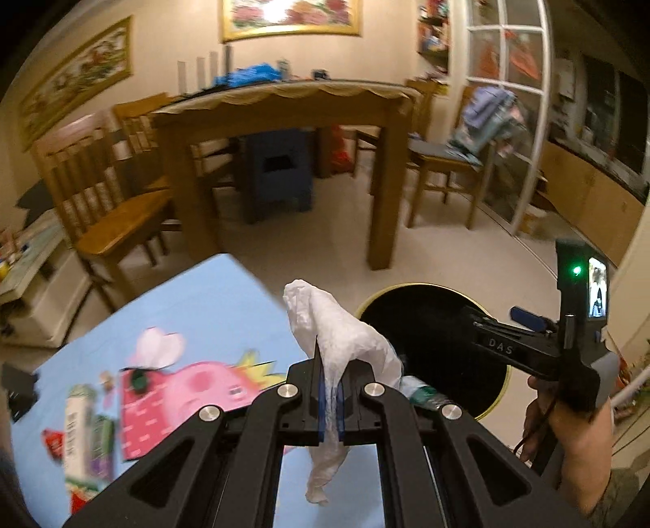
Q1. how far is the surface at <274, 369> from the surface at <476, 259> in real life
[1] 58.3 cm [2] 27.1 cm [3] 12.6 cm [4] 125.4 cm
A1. [4]

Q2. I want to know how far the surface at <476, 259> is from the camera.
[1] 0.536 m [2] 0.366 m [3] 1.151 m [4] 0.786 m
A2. [3]

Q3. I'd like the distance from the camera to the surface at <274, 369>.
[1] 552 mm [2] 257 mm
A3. [2]

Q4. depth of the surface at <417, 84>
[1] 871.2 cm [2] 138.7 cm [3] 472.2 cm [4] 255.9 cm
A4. [2]

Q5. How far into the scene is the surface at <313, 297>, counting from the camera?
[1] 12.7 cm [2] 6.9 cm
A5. [1]

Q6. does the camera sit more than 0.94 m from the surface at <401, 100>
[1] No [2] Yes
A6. [1]

